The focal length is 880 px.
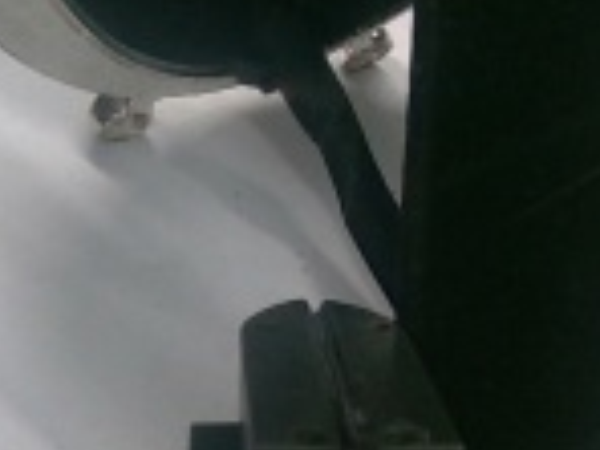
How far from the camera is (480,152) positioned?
0.378 feet

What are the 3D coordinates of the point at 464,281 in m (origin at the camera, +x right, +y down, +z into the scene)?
(0.018, 0.006, 0.097)

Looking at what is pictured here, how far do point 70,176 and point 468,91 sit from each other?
0.087m

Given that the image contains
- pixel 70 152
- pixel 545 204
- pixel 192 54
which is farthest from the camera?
pixel 70 152

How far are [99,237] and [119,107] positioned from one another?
0.095 feet

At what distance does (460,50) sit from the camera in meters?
0.114

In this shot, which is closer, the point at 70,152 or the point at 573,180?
the point at 573,180

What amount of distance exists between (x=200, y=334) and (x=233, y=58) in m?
0.046

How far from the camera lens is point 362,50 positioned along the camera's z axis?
202mm

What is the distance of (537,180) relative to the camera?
0.388 feet

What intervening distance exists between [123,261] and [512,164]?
0.074 meters

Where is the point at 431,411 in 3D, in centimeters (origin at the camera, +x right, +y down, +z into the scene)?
(1.2, 1.7, 8.1)

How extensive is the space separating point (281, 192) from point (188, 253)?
2.4 centimetres

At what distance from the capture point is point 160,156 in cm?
17.6

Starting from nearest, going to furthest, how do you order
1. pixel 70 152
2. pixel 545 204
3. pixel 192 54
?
pixel 545 204
pixel 192 54
pixel 70 152

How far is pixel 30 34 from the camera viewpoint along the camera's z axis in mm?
126

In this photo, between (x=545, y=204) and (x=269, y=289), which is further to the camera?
(x=269, y=289)

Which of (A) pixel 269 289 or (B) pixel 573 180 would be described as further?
(A) pixel 269 289

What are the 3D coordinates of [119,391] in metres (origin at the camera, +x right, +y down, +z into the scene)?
(-0.029, 0.027, 0.140)

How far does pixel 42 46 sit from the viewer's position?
0.423 ft

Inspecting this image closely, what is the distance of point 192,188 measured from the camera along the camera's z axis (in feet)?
0.563

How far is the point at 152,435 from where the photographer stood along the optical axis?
0.134m

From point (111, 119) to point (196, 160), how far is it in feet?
0.062
